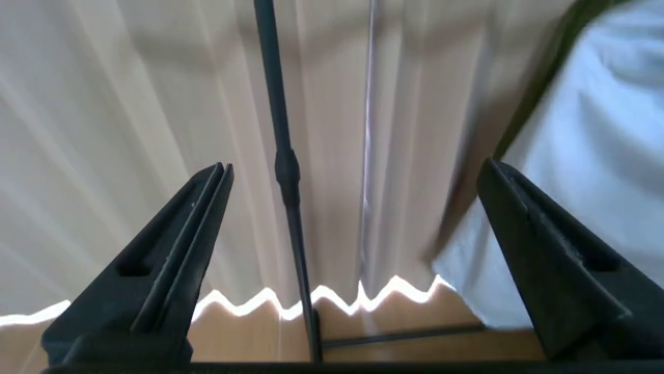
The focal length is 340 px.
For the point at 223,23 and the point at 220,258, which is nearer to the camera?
the point at 223,23

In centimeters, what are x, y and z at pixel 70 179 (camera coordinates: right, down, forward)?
(-59.6, -1.8, 77.3)

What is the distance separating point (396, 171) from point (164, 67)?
1.764 feet

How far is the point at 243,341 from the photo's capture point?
1.145m

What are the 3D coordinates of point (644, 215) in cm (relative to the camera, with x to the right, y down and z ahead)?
(51.5, 4.7, 55.8)

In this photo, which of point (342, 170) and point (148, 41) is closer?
point (148, 41)

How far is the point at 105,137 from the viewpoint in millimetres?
718

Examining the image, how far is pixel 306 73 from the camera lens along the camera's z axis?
0.680 metres

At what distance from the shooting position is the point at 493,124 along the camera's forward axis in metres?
0.773

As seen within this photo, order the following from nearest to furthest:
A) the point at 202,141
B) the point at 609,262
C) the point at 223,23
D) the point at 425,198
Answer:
1. the point at 609,262
2. the point at 223,23
3. the point at 202,141
4. the point at 425,198

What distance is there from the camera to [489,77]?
0.696m

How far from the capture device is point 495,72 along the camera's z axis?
0.699m

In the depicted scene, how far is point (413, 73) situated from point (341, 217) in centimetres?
42.5

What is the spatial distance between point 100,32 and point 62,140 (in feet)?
0.871

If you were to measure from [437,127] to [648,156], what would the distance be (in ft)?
1.158

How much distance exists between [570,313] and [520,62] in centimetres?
71.4

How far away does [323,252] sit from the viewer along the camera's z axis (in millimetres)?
1084

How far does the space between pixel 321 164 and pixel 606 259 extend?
0.736 metres

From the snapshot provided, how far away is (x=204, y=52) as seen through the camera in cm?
60.7

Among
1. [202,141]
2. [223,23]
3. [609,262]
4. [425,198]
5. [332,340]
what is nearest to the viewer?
[609,262]

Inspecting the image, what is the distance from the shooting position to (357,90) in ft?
2.159

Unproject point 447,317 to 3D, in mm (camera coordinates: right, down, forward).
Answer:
(396, 442, 1157)

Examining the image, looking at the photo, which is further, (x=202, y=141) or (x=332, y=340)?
(x=332, y=340)
